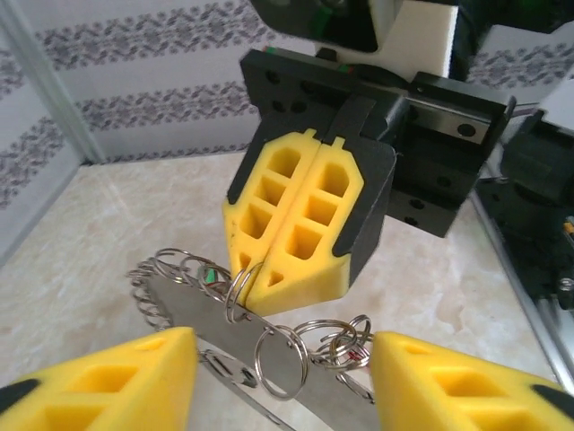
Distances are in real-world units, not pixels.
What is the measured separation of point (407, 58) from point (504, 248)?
15.42 inches

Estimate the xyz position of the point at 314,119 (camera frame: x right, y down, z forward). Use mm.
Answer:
(12, -36, 128)

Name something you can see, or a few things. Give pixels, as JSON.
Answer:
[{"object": "silvery-grey ring-fringed metal keyring", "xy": [193, 314]}]

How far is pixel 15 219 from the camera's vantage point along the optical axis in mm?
613

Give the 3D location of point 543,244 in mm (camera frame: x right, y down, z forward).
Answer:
(305, 31, 406)

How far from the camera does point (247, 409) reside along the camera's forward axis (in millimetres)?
338

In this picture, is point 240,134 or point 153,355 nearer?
point 153,355

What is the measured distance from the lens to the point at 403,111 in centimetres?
12.1

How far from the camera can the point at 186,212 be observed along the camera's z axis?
0.57m

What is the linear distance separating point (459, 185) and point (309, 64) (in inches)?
2.94

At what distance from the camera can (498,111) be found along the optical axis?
4.58 inches

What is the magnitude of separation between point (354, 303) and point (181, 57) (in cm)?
52.8

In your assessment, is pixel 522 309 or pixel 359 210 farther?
pixel 522 309

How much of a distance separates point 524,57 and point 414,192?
623 millimetres

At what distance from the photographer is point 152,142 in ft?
2.52

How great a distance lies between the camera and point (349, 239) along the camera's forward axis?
112 millimetres

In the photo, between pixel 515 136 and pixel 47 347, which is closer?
pixel 515 136

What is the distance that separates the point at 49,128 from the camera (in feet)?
2.30
